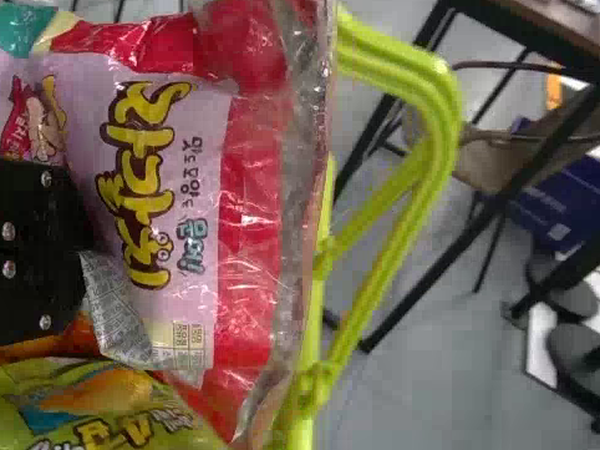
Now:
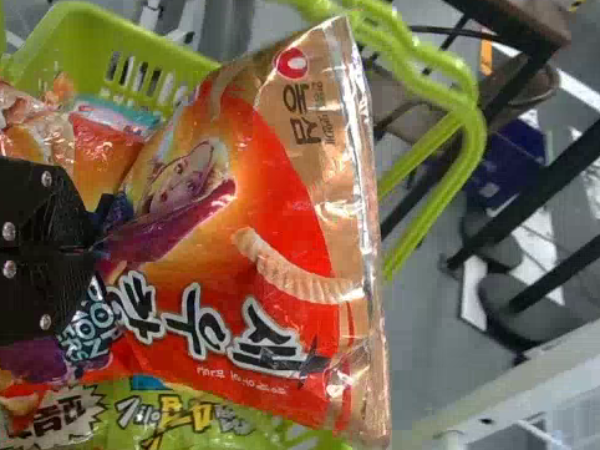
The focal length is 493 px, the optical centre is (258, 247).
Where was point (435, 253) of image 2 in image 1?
[497, 300]
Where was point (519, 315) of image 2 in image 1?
[596, 372]
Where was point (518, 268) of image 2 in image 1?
[594, 318]
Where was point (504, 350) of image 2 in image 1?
[579, 412]
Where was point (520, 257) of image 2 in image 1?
[596, 305]
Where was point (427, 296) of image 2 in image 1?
[487, 346]
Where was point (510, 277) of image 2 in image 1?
[584, 328]
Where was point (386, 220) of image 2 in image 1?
[436, 263]
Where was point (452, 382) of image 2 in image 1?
[516, 445]
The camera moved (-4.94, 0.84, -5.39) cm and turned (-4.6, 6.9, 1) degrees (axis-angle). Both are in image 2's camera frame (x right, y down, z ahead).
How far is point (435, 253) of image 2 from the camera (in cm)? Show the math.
In image 1: (497, 300)
Lens distortion: small
Corrected for the turn = (497, 300) rotated by (4.6, -6.9, -1) degrees = (427, 255)
Parallax in x = 427 - 435 = -8 px, too small to triangulate
Depth ≈ 200.9 cm
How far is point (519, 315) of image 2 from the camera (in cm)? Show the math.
In image 1: (596, 372)
Lens distortion: small
Corrected for the turn = (596, 372) rotated by (4.6, -6.9, -1) degrees = (512, 319)
Parallax in x = 512 - 519 = -7 px, too small to triangulate
Depth ≈ 185.2 cm
